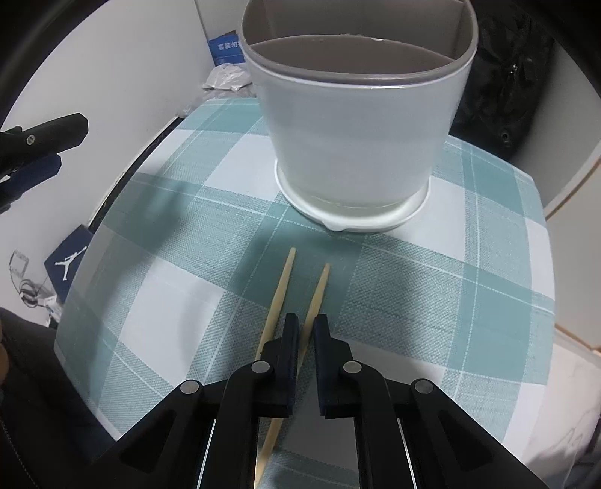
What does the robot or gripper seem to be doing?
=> picking up thin sticks
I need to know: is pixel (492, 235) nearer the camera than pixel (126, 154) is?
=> Yes.
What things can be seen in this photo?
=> pale pot, two thin sticks, checked cloth, black gripper
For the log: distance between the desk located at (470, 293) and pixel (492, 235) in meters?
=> About 0.059m.
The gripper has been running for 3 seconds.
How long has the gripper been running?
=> It has been running for 3 seconds.
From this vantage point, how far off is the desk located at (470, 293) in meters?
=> I'd say 0.125m.
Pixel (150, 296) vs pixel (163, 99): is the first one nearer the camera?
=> Yes.
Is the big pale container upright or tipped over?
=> It is standing upright.
